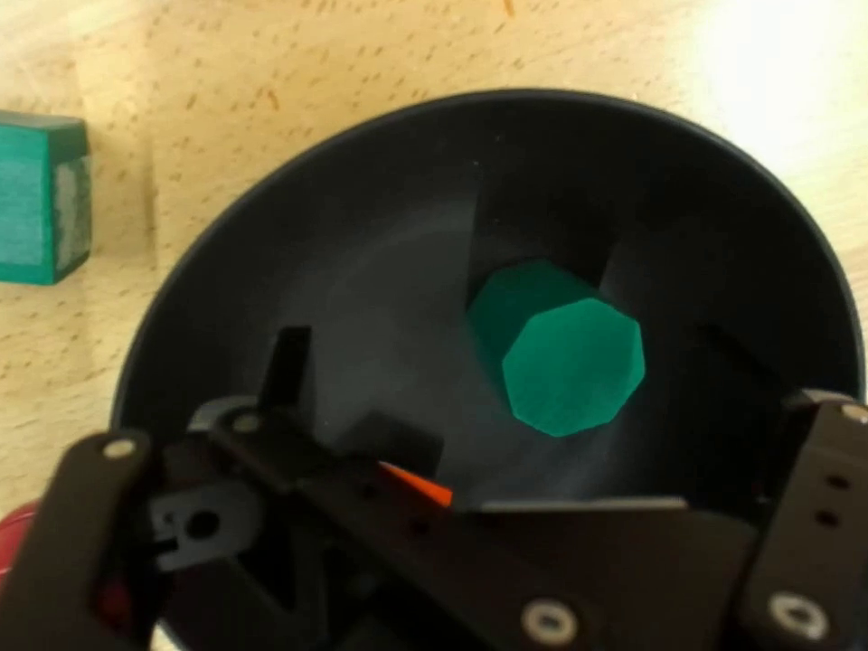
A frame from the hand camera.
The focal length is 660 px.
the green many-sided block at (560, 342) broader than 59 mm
no
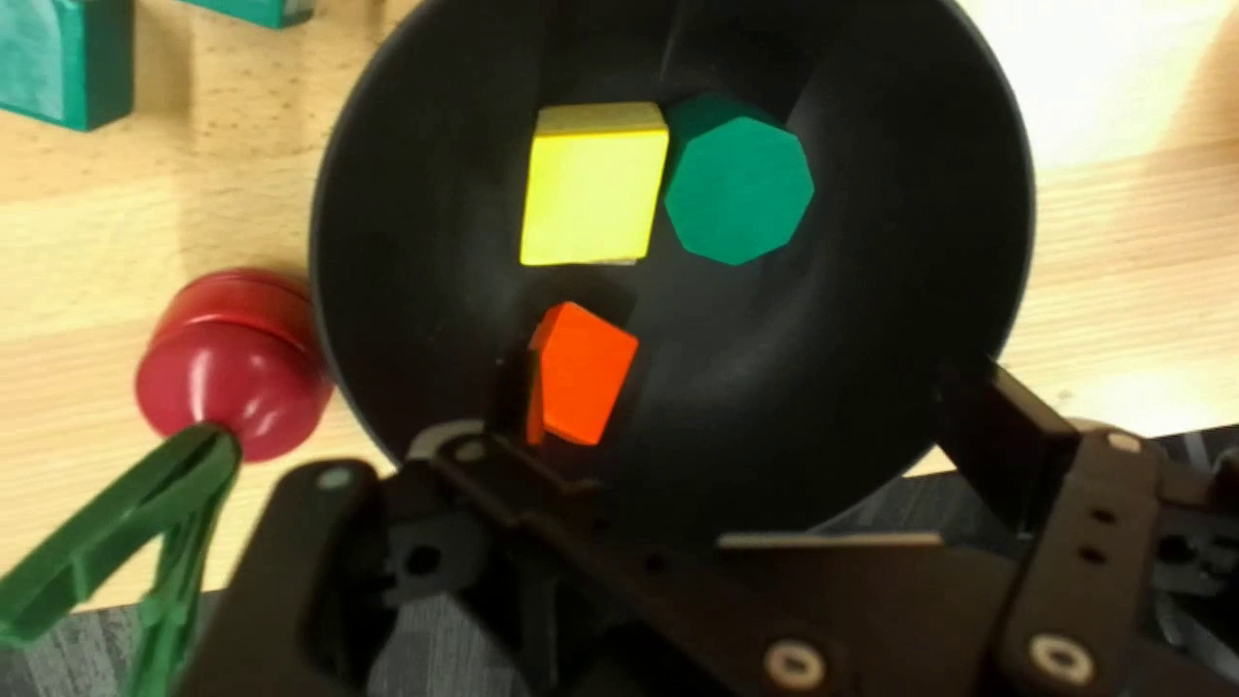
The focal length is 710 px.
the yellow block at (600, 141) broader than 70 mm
no
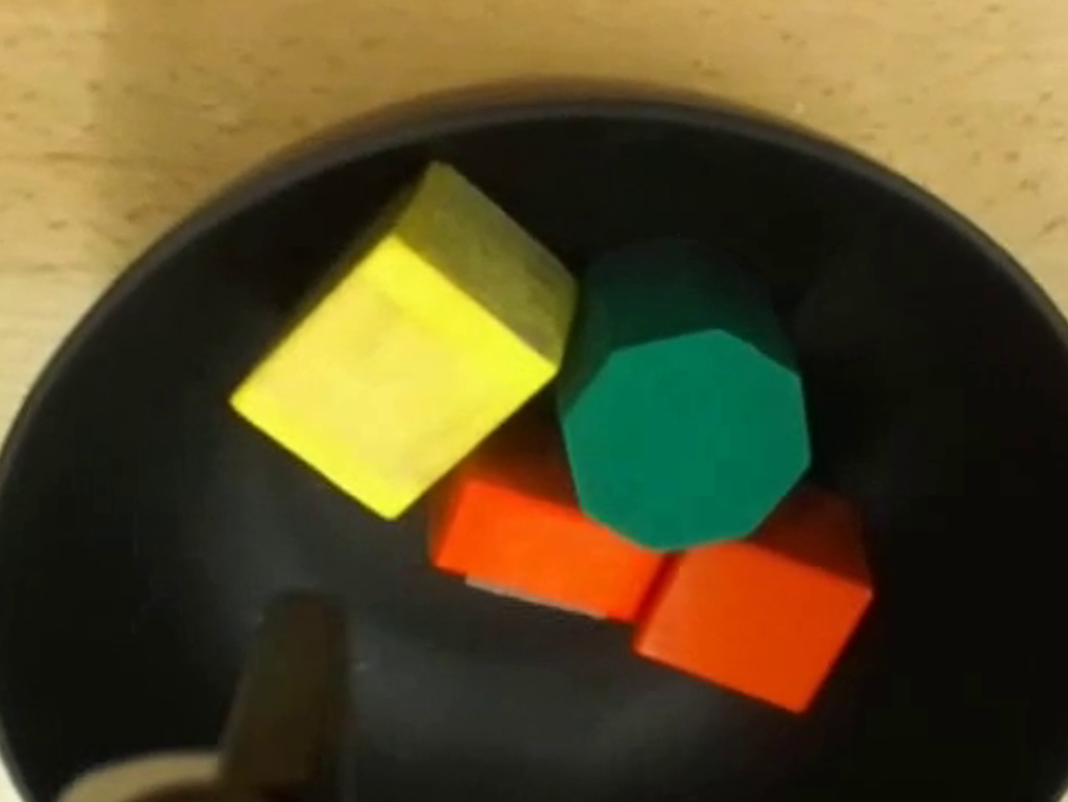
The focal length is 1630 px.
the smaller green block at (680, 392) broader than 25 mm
yes
